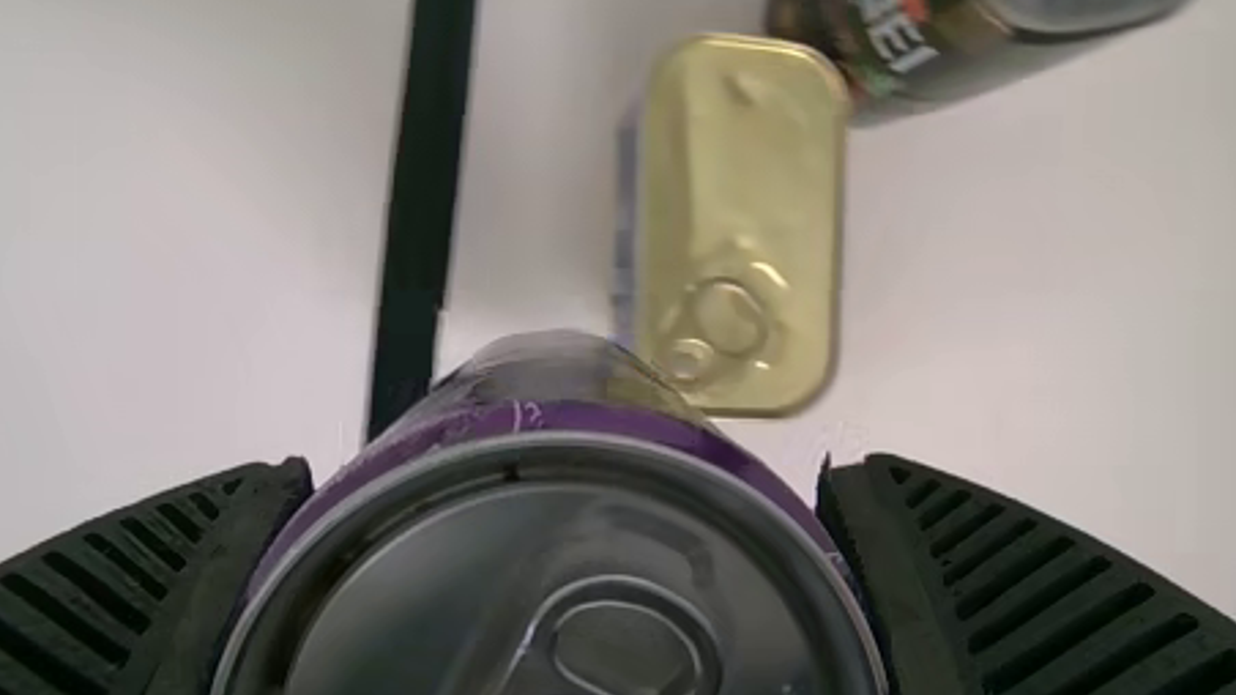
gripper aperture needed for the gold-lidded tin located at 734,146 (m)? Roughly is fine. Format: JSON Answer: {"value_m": 0.06}
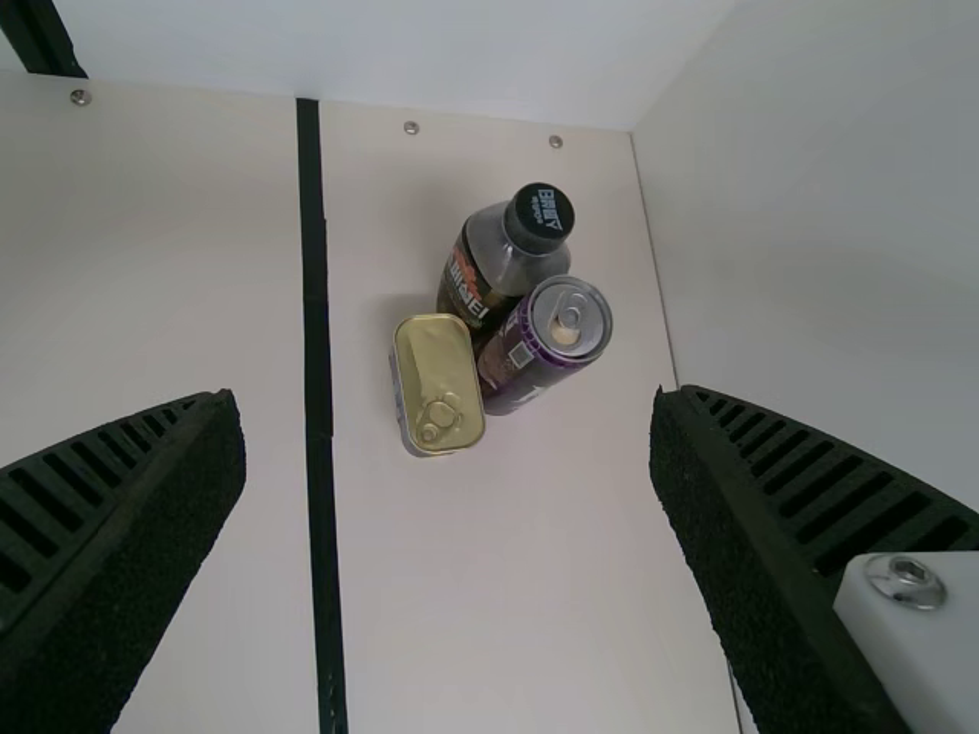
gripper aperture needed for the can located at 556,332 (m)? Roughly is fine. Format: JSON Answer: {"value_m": 0.05}
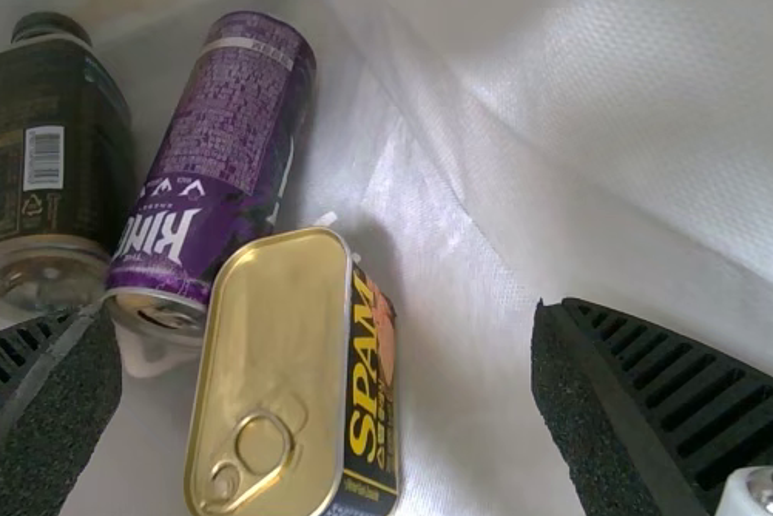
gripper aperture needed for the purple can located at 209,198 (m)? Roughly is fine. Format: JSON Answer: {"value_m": 0.05}
